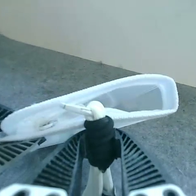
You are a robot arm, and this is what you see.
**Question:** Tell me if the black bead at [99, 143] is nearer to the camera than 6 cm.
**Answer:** nope

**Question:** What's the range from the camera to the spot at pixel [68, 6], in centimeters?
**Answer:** 53.2 cm

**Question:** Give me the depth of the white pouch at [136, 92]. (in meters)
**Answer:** 0.149 m

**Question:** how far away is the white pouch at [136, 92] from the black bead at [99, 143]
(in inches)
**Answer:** 2.2 in

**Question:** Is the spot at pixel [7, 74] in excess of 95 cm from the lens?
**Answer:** nope

